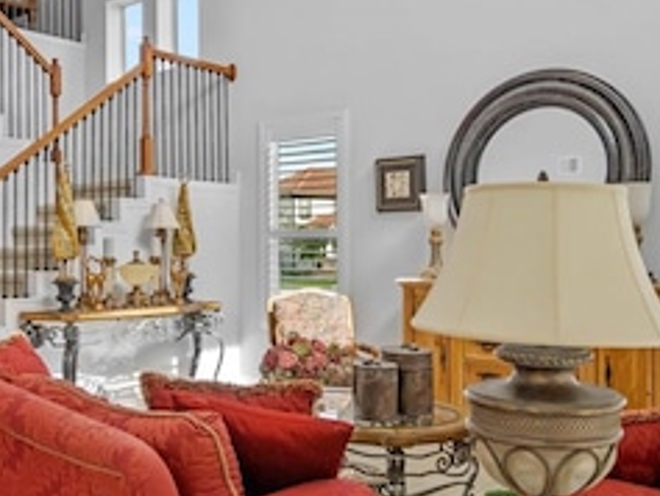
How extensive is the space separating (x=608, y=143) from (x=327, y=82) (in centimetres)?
234

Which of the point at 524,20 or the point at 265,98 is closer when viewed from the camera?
the point at 524,20

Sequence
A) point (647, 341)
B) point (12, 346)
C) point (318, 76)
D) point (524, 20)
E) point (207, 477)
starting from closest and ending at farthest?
1. point (647, 341)
2. point (207, 477)
3. point (12, 346)
4. point (524, 20)
5. point (318, 76)

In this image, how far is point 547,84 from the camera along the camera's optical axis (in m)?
5.89

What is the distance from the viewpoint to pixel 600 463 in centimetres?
177

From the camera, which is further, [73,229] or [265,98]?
[265,98]

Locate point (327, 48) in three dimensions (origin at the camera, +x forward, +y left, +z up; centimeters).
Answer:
(708, 4, 158)

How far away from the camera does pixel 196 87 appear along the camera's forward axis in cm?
776

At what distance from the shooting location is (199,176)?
769 centimetres

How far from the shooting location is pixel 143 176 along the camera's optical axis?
22.5ft

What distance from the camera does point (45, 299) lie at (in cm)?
617

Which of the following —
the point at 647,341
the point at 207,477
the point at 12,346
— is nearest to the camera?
the point at 647,341

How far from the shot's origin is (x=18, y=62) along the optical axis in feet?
26.1

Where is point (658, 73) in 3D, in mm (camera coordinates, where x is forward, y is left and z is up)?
(5526, -1946, 1043)

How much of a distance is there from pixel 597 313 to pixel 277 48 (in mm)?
6123

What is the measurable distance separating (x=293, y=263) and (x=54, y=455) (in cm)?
519

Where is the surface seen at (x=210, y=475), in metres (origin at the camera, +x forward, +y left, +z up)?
(2.21, 0.30, -0.56)

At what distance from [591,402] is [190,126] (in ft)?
21.1

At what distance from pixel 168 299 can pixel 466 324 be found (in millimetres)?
5234

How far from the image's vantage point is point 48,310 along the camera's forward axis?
19.9ft

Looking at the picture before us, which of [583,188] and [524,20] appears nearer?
[583,188]

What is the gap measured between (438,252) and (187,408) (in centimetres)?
373

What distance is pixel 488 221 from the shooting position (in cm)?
175
